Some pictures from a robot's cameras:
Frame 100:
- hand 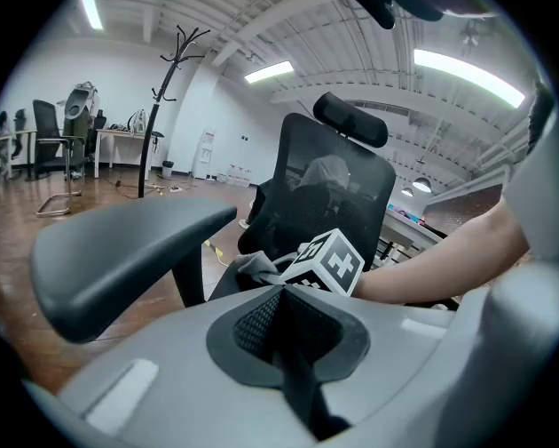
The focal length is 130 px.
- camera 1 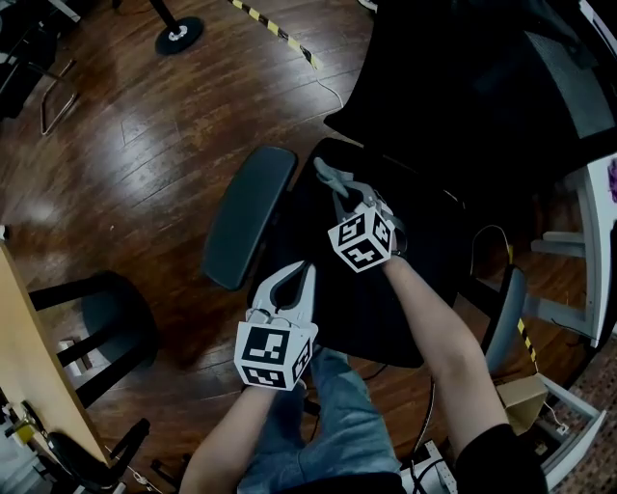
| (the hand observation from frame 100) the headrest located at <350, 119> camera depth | 18 inches |
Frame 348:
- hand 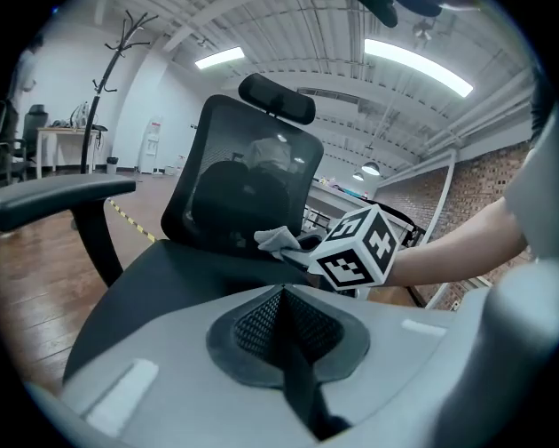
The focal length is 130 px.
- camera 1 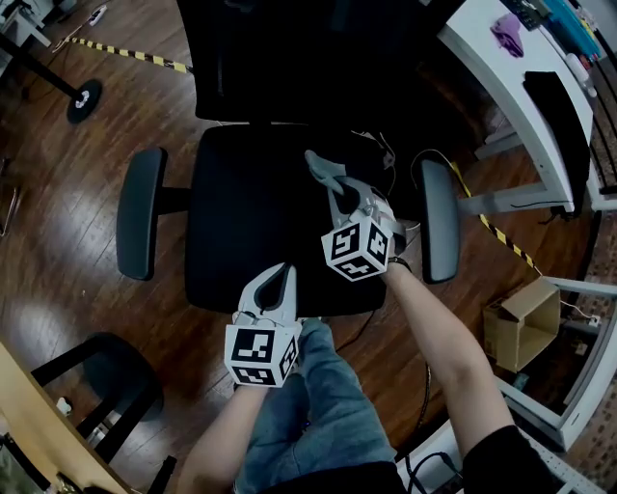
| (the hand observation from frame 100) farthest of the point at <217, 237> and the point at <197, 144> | The point at <197, 144> |
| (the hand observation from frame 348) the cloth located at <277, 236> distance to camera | 10 inches |
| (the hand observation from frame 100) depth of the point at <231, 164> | 131 inches |
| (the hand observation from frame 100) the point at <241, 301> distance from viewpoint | 3 inches |
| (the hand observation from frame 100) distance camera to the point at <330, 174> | 17 inches |
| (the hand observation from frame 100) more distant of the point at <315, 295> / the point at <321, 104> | The point at <321, 104> |
